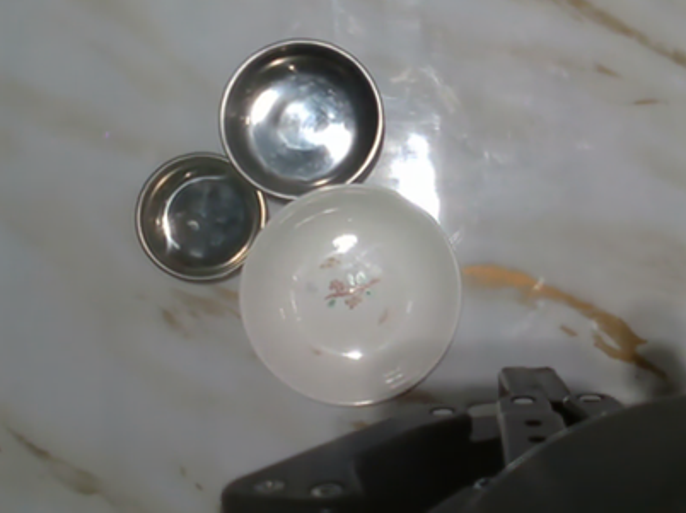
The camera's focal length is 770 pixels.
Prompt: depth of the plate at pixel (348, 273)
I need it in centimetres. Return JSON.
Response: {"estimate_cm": 36.8}

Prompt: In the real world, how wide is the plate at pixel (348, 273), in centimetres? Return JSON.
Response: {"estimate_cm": 10.3}

